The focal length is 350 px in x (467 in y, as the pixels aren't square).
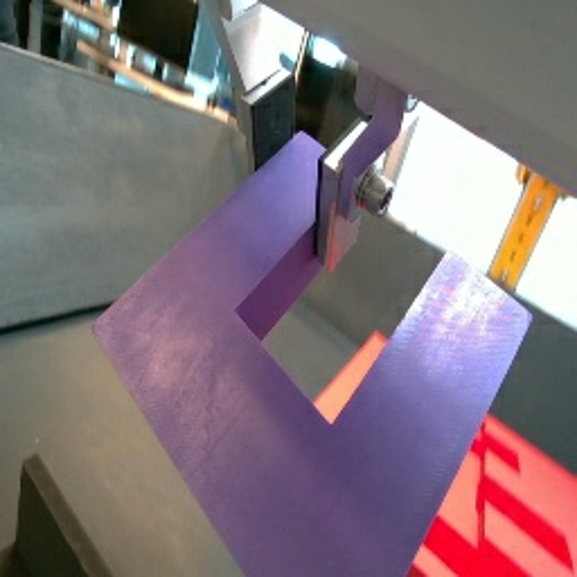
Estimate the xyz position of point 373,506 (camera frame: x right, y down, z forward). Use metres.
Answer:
(0.033, 0.060, 0.128)

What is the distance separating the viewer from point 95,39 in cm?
306.1

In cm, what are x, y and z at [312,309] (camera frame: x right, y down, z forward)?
(4.7, 2.6, 54.8)

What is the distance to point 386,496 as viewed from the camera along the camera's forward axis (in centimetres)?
12.9

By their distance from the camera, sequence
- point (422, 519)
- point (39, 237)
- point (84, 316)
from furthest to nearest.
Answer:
point (84, 316)
point (39, 237)
point (422, 519)

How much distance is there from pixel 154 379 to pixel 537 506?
1.054ft

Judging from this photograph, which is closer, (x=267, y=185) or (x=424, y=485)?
(x=424, y=485)

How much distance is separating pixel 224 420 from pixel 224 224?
0.078 metres

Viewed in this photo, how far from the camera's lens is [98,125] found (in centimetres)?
40.2

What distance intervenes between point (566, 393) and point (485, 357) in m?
0.371

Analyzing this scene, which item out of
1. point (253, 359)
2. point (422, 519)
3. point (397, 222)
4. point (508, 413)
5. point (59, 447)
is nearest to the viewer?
point (422, 519)

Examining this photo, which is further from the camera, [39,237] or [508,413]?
[508,413]

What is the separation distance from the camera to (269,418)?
142mm

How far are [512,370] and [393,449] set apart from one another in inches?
15.43

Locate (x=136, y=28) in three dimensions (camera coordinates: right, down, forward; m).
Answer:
(-1.287, -1.722, 3.075)

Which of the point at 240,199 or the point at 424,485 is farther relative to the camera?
the point at 240,199

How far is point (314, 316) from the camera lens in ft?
1.786

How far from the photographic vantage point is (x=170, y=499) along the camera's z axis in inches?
9.38

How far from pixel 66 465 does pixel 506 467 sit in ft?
1.175

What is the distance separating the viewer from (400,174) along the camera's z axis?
568 millimetres

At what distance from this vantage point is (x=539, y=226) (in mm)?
468

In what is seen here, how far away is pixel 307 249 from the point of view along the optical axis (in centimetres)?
19.4

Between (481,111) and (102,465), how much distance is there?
0.260 metres
